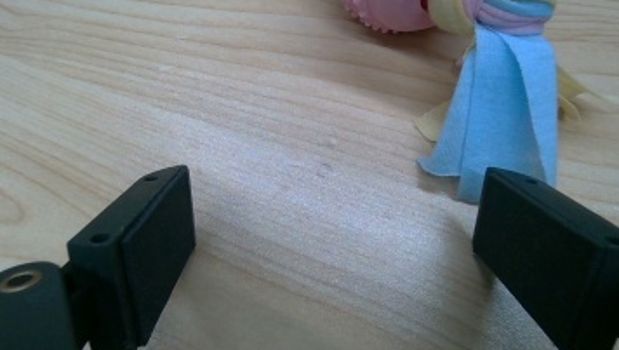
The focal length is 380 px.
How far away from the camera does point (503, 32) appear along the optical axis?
0.322 ft

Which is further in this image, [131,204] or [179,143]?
[179,143]

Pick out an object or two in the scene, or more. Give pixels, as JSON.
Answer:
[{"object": "rope toy", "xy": [492, 20]}]

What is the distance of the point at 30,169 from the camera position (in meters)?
0.111

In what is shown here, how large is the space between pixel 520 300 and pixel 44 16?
0.181m

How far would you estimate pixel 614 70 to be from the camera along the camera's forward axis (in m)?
0.133

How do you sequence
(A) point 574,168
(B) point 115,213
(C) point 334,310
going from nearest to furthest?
(B) point 115,213
(C) point 334,310
(A) point 574,168

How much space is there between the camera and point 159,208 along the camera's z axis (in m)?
0.068

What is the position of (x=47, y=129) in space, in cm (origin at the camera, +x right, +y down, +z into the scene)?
(-8.3, -1.4, 11.8)

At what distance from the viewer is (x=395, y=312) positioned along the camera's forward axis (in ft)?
0.307

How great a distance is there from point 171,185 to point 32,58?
102 mm

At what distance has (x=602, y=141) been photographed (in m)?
0.119

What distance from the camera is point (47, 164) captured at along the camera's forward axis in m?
0.112

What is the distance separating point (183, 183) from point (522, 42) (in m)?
0.090

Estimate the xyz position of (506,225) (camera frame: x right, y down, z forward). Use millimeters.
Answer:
(42, 11, 81)

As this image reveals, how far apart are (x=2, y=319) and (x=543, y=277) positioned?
86 mm

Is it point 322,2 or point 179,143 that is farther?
point 322,2

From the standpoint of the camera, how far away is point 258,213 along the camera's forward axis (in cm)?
10.6
